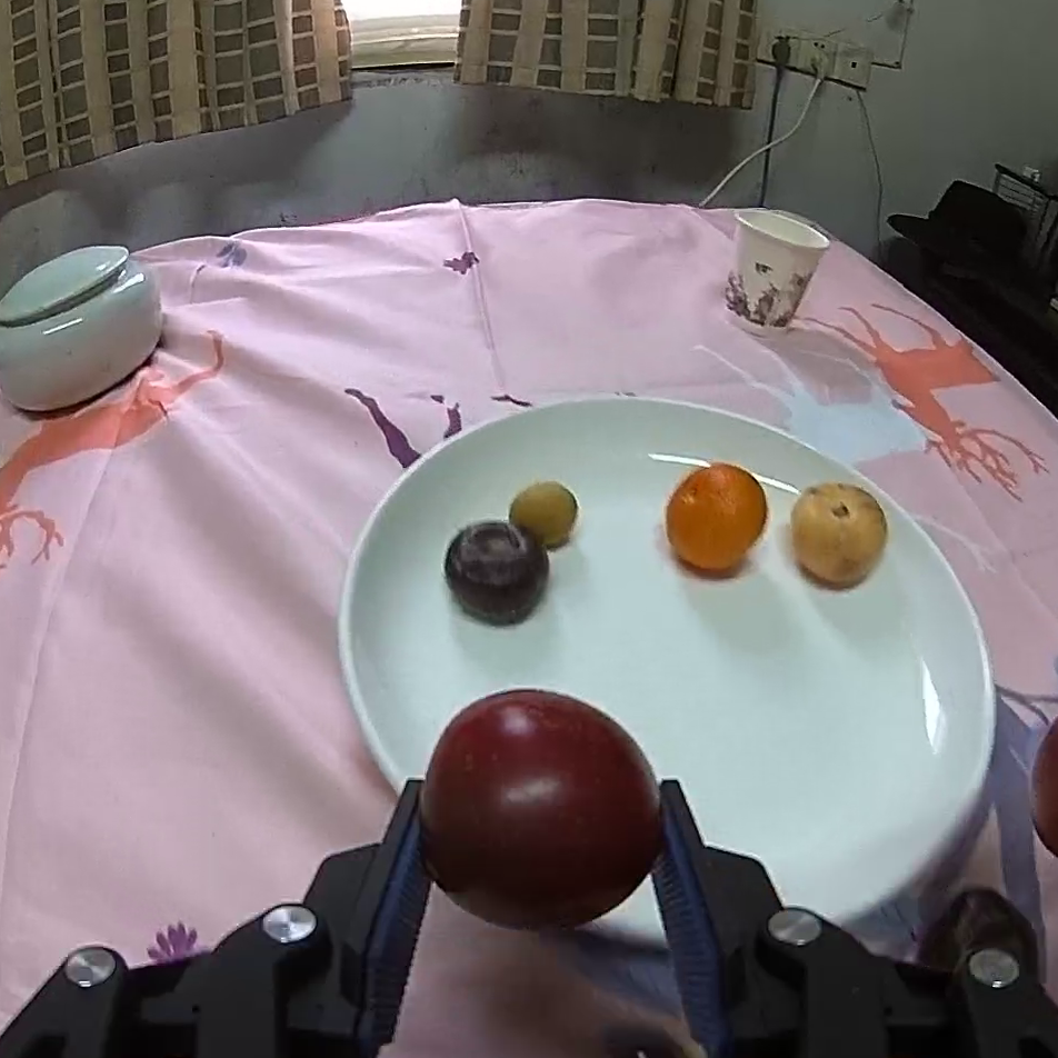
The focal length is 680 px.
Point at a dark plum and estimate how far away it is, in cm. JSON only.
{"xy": [498, 574], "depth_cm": 25.7}
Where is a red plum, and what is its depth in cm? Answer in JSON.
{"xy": [540, 807], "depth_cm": 9.5}
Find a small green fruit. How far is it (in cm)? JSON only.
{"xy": [546, 512], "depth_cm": 28.2}
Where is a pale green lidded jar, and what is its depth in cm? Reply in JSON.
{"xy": [76, 329], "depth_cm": 34.0}
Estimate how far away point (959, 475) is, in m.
0.36
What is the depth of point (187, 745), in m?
0.23
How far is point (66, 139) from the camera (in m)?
0.62
